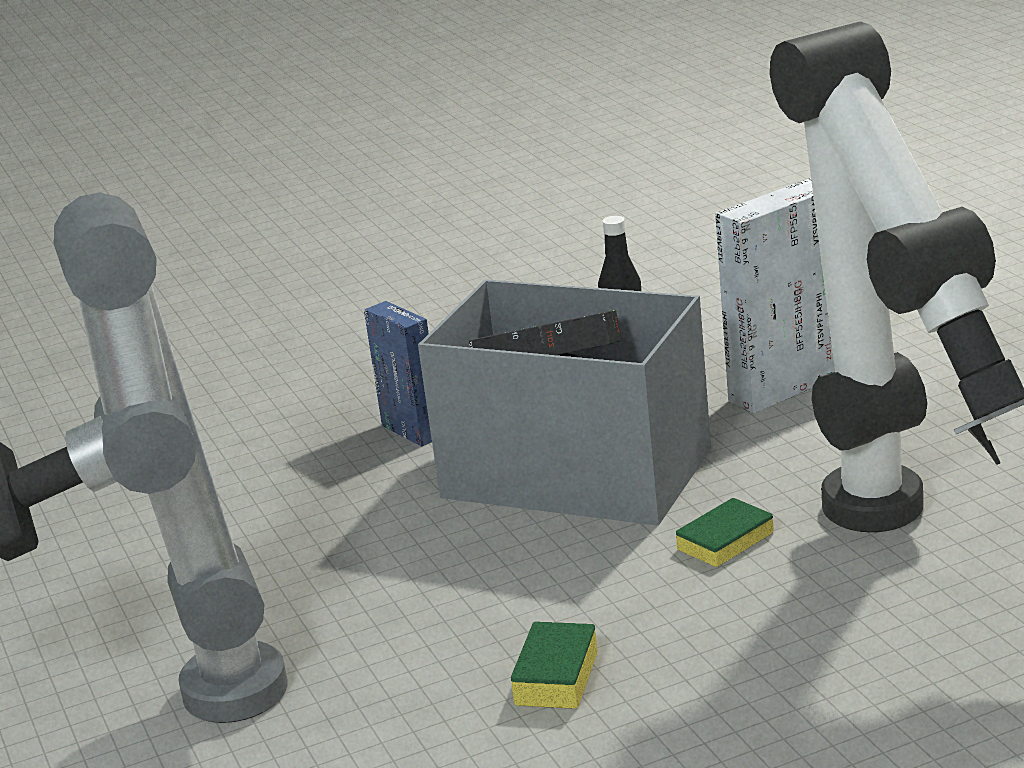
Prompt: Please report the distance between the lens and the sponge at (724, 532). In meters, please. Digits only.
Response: 2.37

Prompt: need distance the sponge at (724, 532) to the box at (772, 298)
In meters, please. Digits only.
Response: 0.40

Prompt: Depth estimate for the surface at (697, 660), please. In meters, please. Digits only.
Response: 2.19

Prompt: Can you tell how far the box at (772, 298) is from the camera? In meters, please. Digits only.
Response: 2.64

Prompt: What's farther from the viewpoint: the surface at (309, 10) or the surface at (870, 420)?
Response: surface at (309, 10)

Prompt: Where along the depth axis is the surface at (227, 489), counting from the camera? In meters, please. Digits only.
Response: 2.66

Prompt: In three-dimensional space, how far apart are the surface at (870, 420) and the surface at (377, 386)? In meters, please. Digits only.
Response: 0.74

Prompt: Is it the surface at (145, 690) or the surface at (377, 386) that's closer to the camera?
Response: surface at (145, 690)

